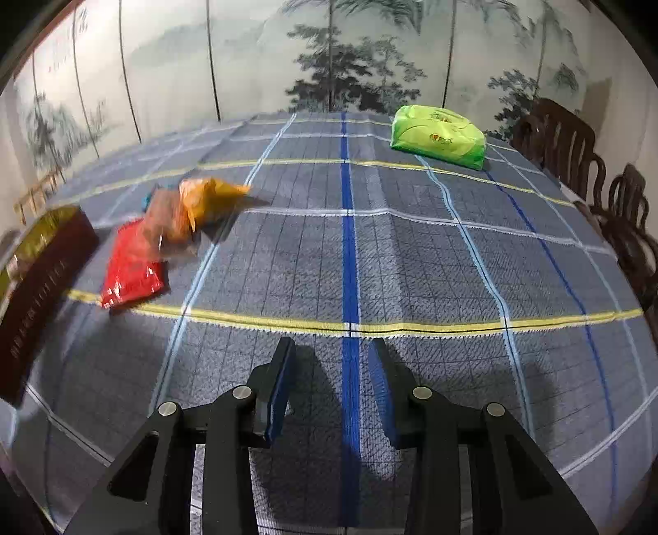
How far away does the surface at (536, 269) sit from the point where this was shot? 17.0 cm.
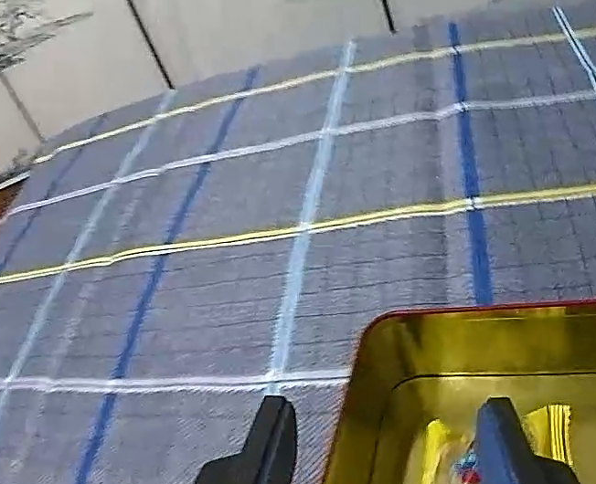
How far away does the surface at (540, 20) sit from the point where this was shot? 46.6 cm.
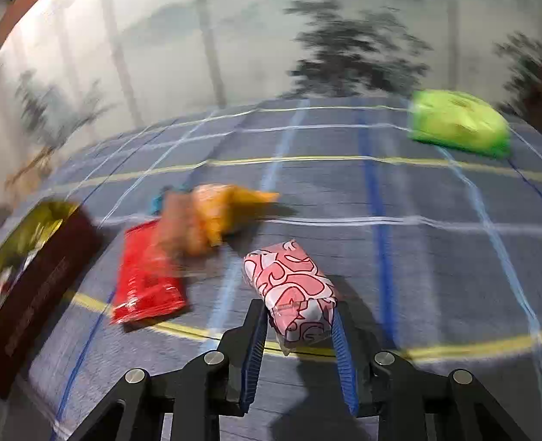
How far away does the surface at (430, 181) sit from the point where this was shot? 23.0 cm.
